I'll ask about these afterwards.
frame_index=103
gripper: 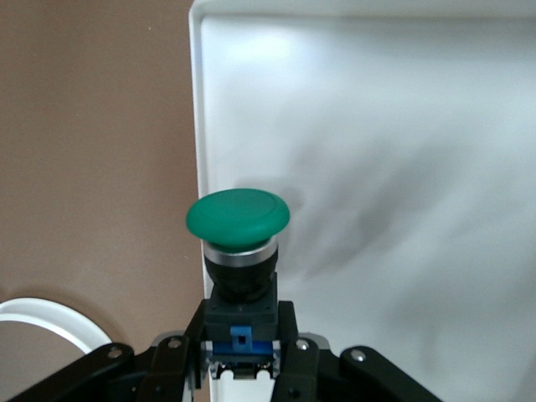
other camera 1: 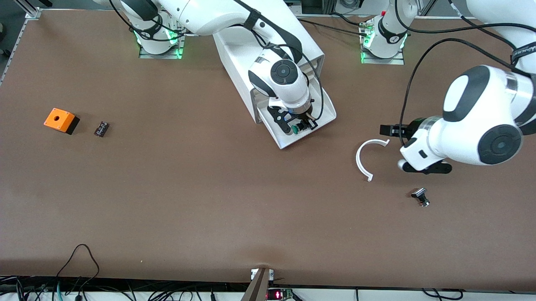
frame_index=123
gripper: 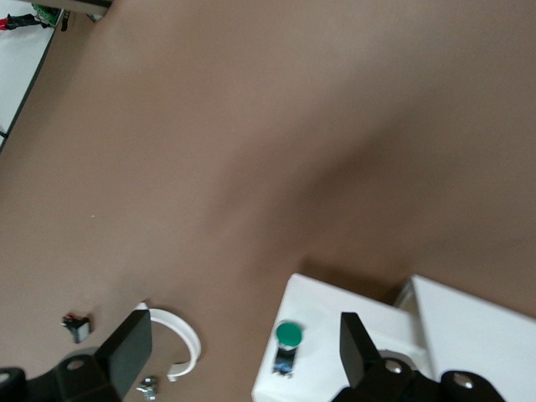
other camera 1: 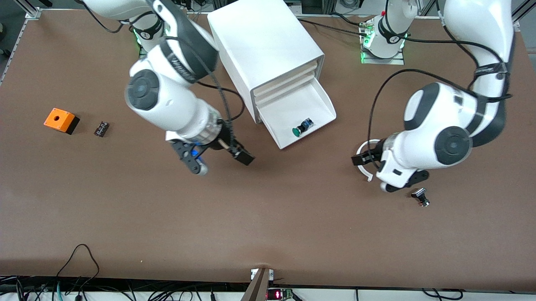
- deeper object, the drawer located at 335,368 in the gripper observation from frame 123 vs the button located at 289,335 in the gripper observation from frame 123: The drawer
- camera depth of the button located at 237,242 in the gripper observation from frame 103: 110 mm
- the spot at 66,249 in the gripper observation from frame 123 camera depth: 638 mm
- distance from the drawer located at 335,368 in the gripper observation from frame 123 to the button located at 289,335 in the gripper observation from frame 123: 140 mm
